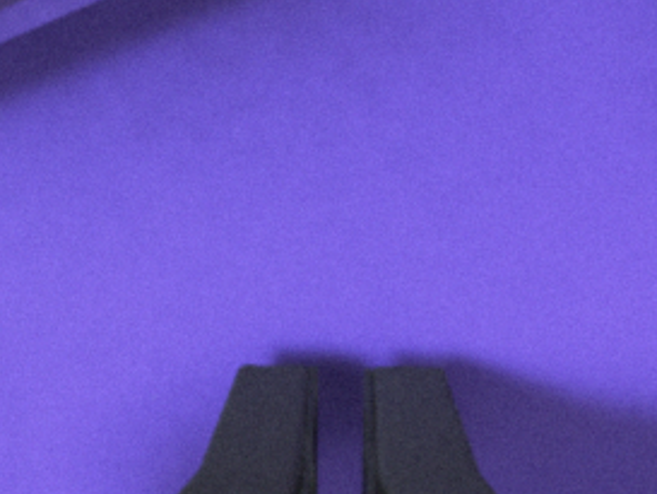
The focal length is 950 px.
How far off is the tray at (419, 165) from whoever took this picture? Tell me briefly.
9.8 centimeters.

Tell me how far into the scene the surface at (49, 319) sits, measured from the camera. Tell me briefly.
The surface at (49, 319) sits about 10.9 centimeters away.

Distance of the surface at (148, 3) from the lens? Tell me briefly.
Depth: 9.1 centimeters.

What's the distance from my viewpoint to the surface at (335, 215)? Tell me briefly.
About 10.1 centimeters from the camera.

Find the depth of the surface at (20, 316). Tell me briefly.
That's 10.9 centimeters.

